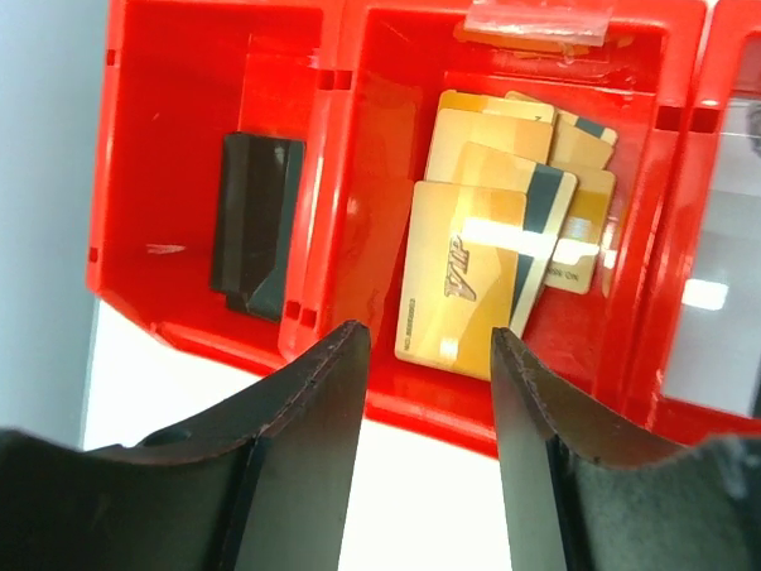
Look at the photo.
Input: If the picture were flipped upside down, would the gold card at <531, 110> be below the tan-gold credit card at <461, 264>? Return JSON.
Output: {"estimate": "yes"}
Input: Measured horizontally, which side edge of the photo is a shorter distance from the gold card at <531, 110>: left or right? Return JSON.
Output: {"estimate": "right"}
